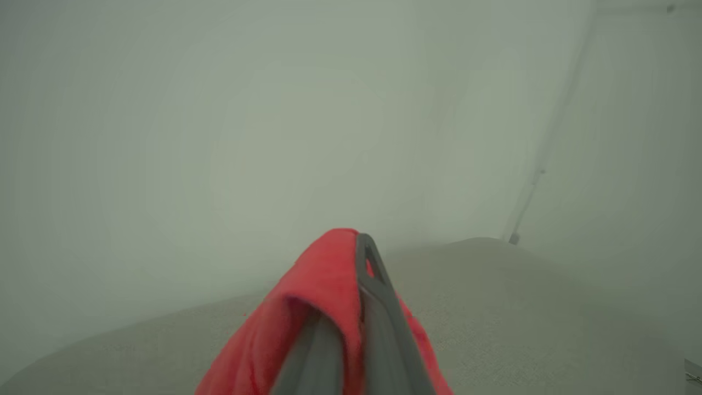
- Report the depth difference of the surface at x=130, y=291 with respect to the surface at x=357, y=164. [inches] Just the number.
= -5.4
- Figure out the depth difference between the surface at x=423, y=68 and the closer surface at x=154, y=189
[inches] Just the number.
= 6.3
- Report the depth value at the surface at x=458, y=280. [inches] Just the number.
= 17.9
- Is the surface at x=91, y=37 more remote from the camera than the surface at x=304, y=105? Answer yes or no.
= no
